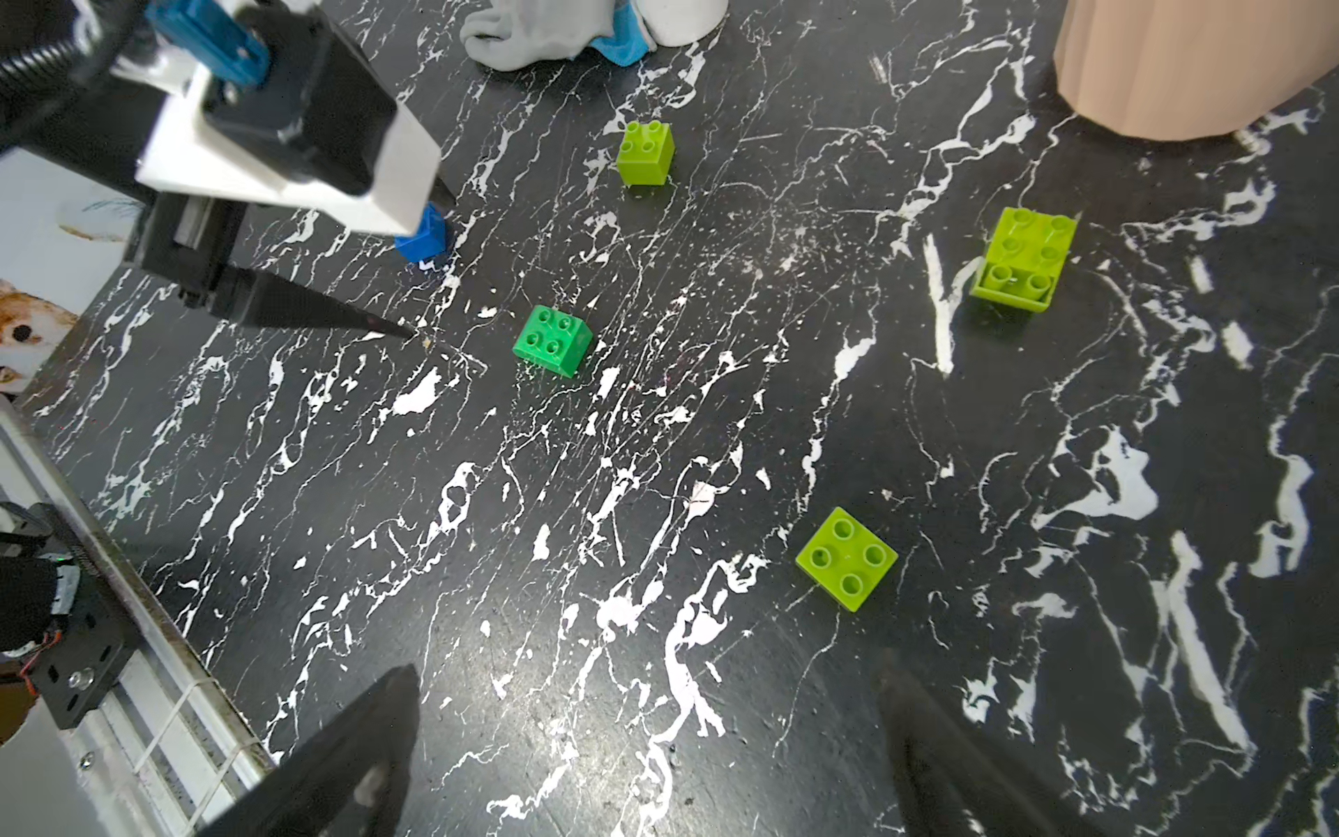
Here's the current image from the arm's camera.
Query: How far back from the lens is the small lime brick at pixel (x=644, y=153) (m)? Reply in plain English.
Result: The small lime brick at pixel (x=644, y=153) sits 0.32 m from the camera.
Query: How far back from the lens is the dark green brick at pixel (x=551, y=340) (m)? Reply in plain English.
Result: The dark green brick at pixel (x=551, y=340) sits 0.29 m from the camera.
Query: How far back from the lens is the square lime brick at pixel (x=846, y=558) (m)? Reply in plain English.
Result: The square lime brick at pixel (x=846, y=558) sits 0.21 m from the camera.
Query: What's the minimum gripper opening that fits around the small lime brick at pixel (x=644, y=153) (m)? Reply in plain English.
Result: The real width of the small lime brick at pixel (x=644, y=153) is roughly 0.04 m.
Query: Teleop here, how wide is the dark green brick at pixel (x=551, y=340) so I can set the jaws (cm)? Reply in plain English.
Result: The dark green brick at pixel (x=551, y=340) has a width of 5 cm.
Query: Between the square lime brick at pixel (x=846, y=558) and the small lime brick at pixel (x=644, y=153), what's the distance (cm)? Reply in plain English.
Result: A string stretched from the square lime brick at pixel (x=846, y=558) to the small lime brick at pixel (x=644, y=153) would measure 27 cm.
